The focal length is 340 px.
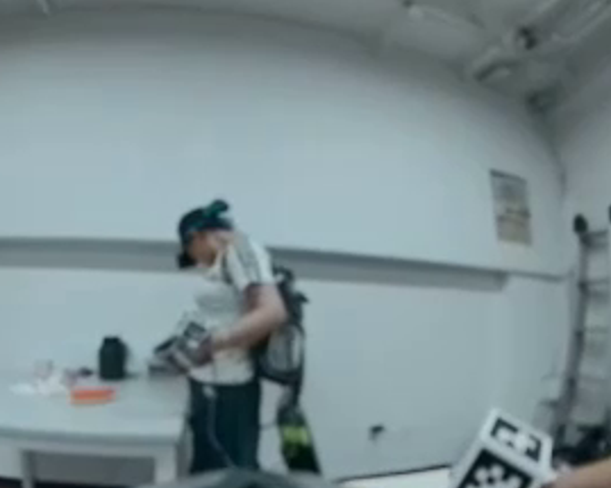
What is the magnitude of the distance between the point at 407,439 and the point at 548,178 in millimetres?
2485

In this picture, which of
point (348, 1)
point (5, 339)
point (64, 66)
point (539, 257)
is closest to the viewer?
point (5, 339)

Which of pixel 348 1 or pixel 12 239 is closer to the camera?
pixel 12 239

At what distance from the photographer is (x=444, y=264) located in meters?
2.29

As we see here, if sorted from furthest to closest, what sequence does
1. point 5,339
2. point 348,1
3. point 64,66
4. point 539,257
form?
point 539,257 > point 348,1 > point 64,66 > point 5,339

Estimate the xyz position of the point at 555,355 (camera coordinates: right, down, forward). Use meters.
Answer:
(2.136, 0.847, 2.520)

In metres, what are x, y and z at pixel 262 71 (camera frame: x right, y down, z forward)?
(-0.248, -1.105, 2.103)

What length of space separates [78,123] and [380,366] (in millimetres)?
2338

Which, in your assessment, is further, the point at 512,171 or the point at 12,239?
the point at 512,171

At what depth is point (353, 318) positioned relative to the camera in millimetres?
2054

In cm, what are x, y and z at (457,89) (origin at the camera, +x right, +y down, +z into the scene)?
(121.0, -123.5, 261.4)

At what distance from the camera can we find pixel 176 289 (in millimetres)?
1779

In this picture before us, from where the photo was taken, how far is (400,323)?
84.66 inches

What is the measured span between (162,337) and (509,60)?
10.556 ft

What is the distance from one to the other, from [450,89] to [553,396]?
8.275ft

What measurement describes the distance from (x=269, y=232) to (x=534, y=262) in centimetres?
213.5

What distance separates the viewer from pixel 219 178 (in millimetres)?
1882

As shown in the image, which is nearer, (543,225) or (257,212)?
(257,212)

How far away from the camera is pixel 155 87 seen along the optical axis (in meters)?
1.88

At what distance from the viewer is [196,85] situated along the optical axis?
195.3 cm

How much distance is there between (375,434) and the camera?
1961 millimetres

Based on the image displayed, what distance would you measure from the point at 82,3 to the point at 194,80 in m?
1.02

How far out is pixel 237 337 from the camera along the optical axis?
0.93 meters
